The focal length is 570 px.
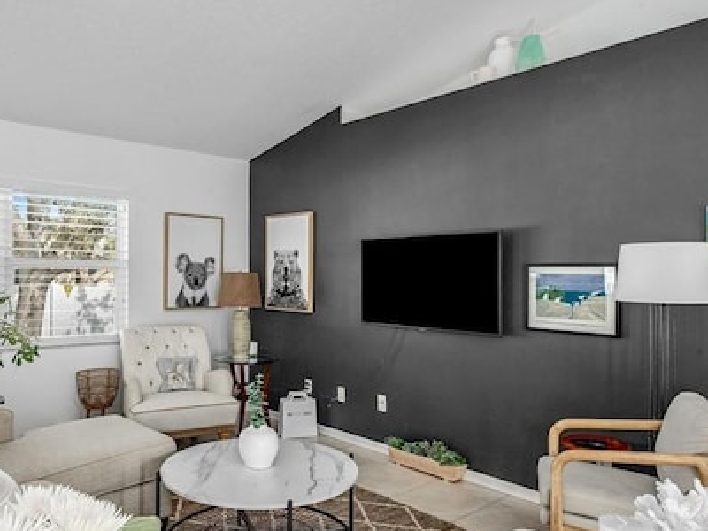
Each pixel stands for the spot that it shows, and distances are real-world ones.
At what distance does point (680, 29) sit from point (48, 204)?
403 centimetres

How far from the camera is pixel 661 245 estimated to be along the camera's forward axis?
8.65 ft

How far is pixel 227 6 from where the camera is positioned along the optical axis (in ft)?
9.76

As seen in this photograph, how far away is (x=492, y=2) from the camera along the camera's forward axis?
347 cm

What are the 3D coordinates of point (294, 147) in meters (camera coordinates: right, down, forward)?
(-0.53, -1.02, 4.93)

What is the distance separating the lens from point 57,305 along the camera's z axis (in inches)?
158

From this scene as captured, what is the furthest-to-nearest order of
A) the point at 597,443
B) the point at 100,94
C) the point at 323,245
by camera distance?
the point at 323,245 > the point at 100,94 > the point at 597,443

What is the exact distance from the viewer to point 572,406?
3374 millimetres

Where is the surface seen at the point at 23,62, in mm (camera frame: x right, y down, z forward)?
(-1919, -1183, 3086)

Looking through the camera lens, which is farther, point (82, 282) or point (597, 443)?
point (82, 282)

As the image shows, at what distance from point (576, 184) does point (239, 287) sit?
2.56 metres

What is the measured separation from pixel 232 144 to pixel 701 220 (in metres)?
3.38

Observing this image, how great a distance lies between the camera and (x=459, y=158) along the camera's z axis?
3921mm

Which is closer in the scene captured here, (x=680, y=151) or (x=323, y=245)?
(x=680, y=151)

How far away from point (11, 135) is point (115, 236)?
41.9 inches

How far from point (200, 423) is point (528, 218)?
2525 mm

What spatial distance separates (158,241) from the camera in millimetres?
4611

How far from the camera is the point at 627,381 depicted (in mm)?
3191

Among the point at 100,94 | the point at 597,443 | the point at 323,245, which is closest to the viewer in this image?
the point at 597,443

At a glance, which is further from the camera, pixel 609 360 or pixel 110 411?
pixel 110 411

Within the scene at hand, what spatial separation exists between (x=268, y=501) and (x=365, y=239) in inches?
99.3

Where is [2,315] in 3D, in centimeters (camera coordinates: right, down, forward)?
(-248, 36, 369)

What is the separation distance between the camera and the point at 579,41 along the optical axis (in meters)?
3.52
